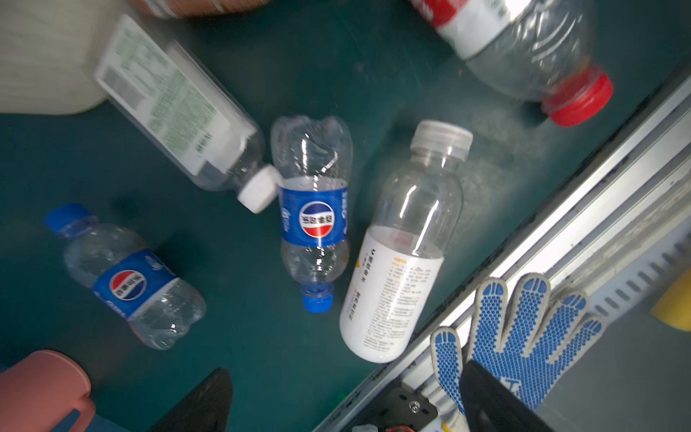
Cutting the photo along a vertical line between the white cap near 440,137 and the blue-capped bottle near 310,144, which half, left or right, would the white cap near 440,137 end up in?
right
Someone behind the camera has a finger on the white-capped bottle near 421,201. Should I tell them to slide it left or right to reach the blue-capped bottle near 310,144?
left
